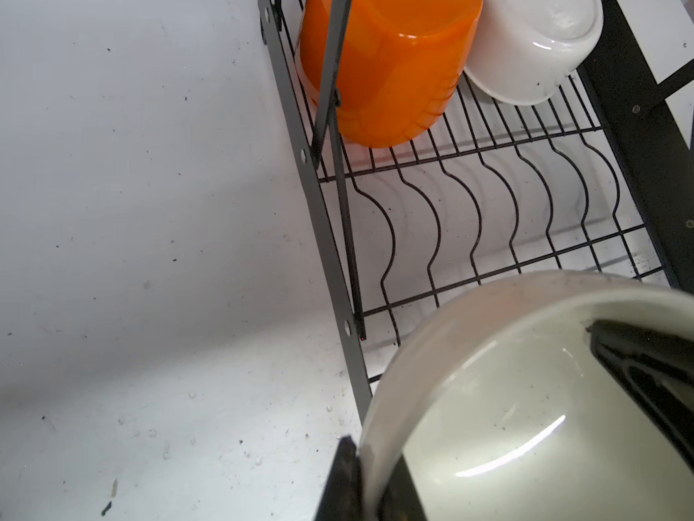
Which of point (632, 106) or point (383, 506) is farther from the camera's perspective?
point (632, 106)

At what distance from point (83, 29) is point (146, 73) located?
0.172 feet

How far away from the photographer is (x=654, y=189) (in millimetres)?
262

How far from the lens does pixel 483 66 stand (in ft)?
0.85

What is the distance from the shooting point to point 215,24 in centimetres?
27.3

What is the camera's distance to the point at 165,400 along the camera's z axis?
0.683ft

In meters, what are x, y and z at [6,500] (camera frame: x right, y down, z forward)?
(-0.177, 0.117, 0.187)

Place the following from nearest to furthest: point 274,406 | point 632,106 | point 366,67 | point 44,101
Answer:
point 366,67 < point 274,406 < point 44,101 < point 632,106

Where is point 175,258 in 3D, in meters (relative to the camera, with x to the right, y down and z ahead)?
(-0.112, -0.002, 0.228)

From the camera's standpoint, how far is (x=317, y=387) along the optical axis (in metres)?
0.22

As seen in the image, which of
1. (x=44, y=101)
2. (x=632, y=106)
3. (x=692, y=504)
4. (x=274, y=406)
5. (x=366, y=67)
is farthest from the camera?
(x=632, y=106)

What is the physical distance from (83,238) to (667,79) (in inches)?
16.48

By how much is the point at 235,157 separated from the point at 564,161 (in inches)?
10.84

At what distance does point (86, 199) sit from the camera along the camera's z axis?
22.7cm

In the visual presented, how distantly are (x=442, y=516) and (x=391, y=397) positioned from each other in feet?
0.24

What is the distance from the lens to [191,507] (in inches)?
7.80

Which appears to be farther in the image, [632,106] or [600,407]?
[632,106]

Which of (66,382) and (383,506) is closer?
(383,506)

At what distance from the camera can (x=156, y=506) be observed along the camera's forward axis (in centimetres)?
19.6

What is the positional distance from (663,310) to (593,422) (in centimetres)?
6.3

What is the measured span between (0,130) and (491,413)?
325mm

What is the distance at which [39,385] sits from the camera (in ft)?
0.66

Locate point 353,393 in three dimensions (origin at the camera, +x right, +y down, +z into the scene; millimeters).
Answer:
(5, 83, 226)
